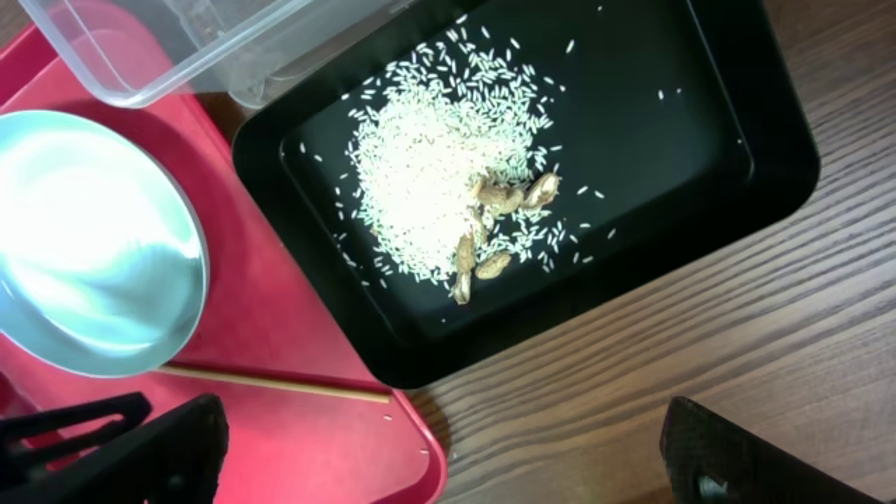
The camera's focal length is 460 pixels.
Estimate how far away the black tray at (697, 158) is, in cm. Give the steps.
Actual size ≈ 27.5 cm
Opposite edges: (292, 255), (769, 29)
Size in the image = √((769 - 292)² + (255 - 29)²) = 528 px
Depth = focal length × actual size / size in the image = 460 × 27.5 / 528 = 24.0 cm
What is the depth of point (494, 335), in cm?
29.4
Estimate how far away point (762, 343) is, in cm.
29.7
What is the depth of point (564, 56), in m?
0.255
